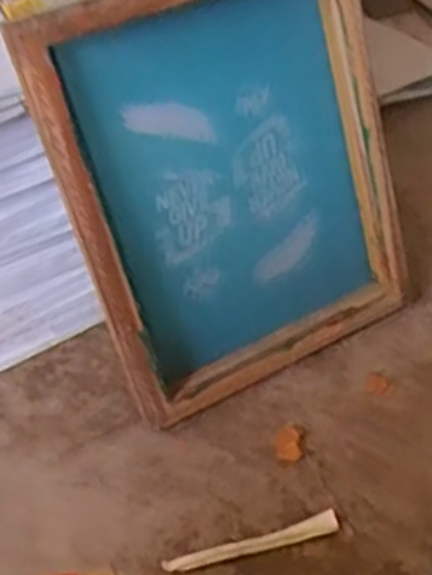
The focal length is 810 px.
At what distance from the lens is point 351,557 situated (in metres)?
0.769

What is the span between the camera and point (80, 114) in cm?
72.8

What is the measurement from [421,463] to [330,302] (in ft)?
0.702

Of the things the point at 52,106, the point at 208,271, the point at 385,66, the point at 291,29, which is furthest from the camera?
the point at 385,66

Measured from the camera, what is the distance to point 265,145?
0.851m

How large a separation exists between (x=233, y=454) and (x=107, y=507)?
0.450 ft

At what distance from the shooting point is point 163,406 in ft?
2.835

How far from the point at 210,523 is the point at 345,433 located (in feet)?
0.561

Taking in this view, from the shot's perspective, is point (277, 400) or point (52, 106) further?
point (277, 400)

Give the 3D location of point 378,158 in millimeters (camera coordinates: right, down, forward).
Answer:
(178, -141, 875)

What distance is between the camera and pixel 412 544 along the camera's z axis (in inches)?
30.42

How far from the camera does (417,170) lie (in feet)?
3.717

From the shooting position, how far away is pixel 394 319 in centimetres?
95.2

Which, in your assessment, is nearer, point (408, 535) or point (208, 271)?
point (408, 535)

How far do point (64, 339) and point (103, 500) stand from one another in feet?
0.761

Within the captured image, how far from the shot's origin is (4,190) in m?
0.896

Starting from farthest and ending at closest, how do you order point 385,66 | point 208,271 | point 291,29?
point 385,66 > point 208,271 > point 291,29

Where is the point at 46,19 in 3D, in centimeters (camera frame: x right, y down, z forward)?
(-14.3, -22.7, 68.2)

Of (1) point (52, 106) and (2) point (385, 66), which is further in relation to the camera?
(2) point (385, 66)

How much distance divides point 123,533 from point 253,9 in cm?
52.5

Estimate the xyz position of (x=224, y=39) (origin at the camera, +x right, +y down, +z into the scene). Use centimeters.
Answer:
(0.8, -23.8, 76.8)

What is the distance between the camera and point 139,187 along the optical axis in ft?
2.636

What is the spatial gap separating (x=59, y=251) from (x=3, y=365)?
0.150 m
